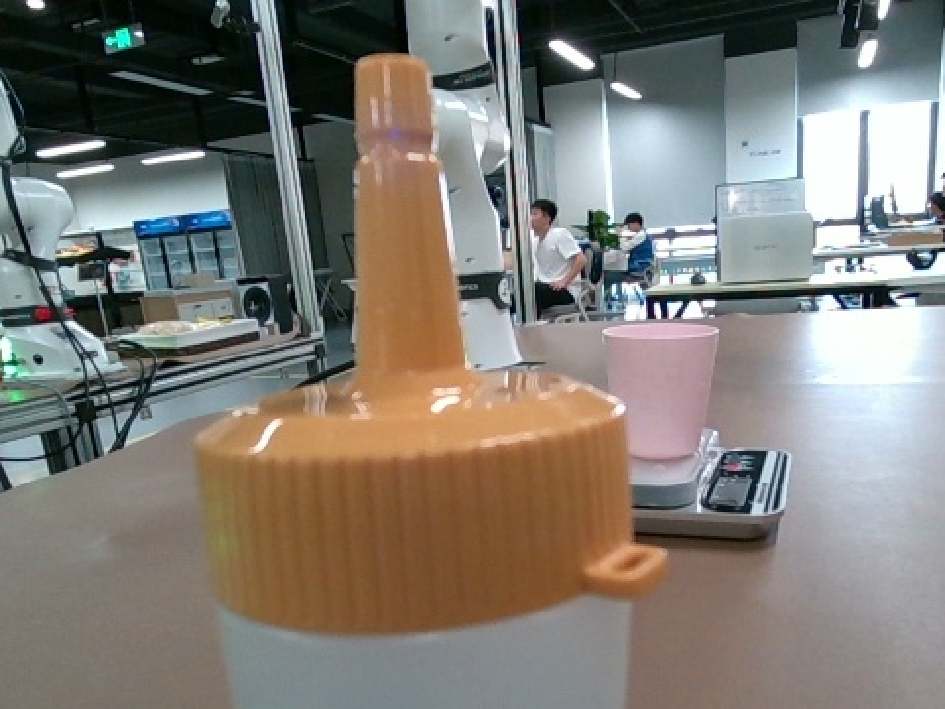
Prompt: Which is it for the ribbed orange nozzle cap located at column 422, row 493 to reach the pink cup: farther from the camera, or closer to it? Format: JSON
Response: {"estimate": "farther"}

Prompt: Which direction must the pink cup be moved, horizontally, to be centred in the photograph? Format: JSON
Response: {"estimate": "left"}

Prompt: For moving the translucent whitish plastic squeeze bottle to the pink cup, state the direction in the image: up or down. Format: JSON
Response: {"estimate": "up"}

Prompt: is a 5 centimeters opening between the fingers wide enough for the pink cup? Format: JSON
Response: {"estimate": false}

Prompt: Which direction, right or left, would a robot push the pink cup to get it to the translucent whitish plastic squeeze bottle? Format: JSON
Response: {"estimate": "left"}

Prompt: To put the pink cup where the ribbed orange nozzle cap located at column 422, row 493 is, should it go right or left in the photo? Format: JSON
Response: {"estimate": "left"}

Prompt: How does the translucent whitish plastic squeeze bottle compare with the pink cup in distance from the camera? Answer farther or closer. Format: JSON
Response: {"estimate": "closer"}

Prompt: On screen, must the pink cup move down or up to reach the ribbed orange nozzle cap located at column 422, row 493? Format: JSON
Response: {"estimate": "down"}

